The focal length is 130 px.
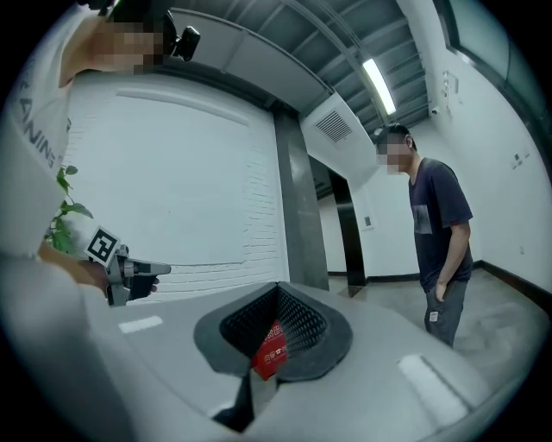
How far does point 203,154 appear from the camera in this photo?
40.38 inches

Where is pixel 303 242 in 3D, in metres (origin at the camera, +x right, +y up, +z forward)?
(0.243, -0.204, 1.176)

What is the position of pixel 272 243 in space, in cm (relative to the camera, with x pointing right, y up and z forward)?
(-4.5, -23.1, 124.3)

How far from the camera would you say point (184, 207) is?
854 mm

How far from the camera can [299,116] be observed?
182.4 centimetres

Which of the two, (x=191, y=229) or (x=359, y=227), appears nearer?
(x=191, y=229)

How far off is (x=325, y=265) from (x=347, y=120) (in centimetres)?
201.2

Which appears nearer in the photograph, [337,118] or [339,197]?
[337,118]

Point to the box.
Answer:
[273, 350]

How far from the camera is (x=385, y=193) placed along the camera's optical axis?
7.634 feet

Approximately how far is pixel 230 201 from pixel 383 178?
3.165m

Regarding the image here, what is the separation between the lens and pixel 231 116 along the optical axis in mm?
1283

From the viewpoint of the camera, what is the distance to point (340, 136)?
5.917 feet

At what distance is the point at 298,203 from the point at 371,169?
2612mm

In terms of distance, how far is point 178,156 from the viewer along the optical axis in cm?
89.0

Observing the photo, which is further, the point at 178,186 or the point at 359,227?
the point at 359,227

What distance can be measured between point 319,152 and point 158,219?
8.211 feet

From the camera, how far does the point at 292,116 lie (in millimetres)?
1802
